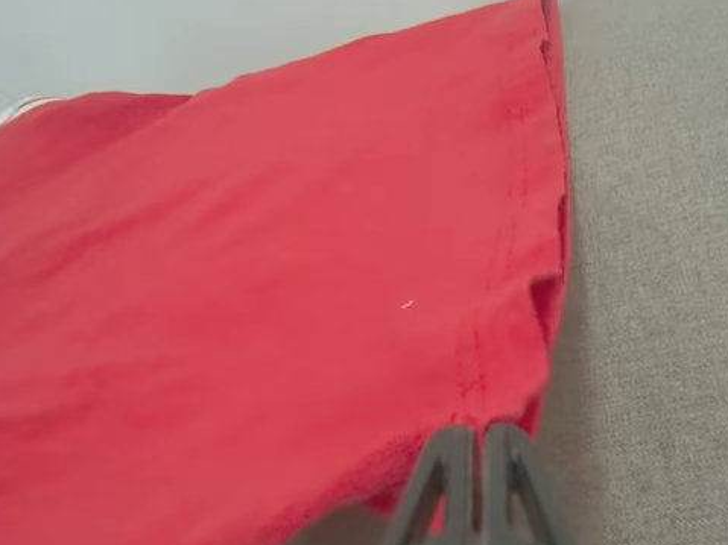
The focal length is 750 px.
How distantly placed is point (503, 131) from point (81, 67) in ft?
1.631

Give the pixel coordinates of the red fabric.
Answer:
(468, 375)

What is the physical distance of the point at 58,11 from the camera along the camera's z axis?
2.060ft

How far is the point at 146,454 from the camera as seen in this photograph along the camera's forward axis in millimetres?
206

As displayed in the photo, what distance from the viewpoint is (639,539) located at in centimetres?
14.2

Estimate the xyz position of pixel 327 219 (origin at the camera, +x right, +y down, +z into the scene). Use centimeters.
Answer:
(-1.0, -1.6, 25.0)

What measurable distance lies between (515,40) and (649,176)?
0.302ft

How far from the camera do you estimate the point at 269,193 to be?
27.3cm

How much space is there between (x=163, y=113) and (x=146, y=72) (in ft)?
0.991

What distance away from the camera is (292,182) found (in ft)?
0.897

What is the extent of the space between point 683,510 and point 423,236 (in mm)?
113

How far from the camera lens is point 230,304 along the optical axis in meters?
0.238

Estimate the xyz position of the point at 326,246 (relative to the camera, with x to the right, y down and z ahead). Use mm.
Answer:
(-10, -7, 239)

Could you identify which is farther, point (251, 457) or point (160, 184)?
point (160, 184)

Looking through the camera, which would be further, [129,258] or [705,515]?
[129,258]

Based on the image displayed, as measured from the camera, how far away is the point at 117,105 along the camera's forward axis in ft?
1.242

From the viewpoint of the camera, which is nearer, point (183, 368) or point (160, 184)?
point (183, 368)

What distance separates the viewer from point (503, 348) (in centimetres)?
17.3
